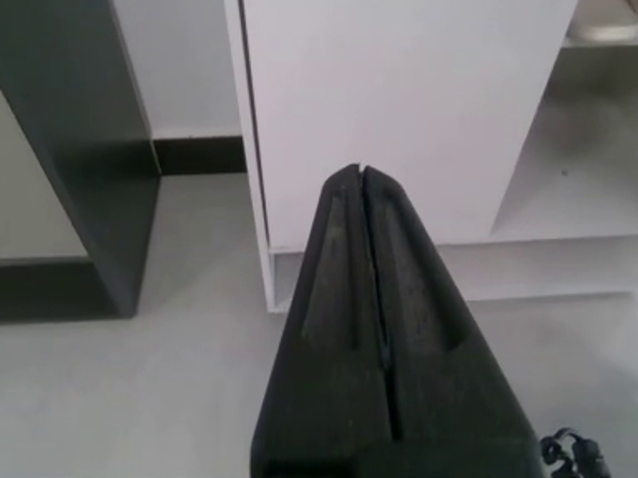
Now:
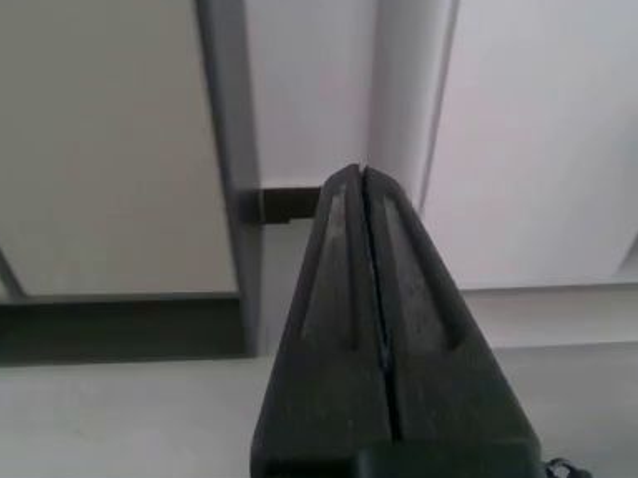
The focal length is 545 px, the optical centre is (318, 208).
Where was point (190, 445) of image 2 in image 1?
[54, 409]
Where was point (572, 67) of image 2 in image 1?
[392, 14]
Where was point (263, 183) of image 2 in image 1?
[153, 134]
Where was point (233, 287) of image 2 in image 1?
[82, 252]
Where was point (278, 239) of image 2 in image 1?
[173, 191]
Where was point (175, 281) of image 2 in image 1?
[17, 247]
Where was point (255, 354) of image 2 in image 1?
[132, 314]
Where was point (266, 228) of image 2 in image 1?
[163, 180]
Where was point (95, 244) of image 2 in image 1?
out of view
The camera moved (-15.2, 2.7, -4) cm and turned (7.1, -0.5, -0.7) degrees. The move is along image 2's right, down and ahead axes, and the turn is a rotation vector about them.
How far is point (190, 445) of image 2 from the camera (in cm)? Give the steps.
In image 1: (54, 409)
Lens distortion: small
With the camera's turn undone = (54, 409) rotated by (-7.1, 0.5, 0.7) degrees = (42, 485)
Parallax in x = 42 - 190 = -148 px
Pixels from centre = 42 - 318 = -276 px
Depth = (focal length · move right - pixels from centre · move ahead) / parallax = (545 · (-15.2) - (-276) · (-4)) / (-148) = (-8284 - 1104) / (-148) = -9388 / (-148) = 63.4 cm
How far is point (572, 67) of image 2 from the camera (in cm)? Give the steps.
In image 1: (392, 14)
Lens distortion: small
With the camera's turn undone = (392, 14) rotated by (-7.1, 0.5, 0.7) degrees = (396, 88)
Parallax in x = 396 - 572 = -176 px
Pixels from centre = 396 - 318 = 78 px
Depth = (focal length · move right - pixels from centre · move ahead) / parallax = (545 · (-15.2) - 78 · (-4)) / (-176) = (-8284 - (-312)) / (-176) = -7972 / (-176) = 45.3 cm
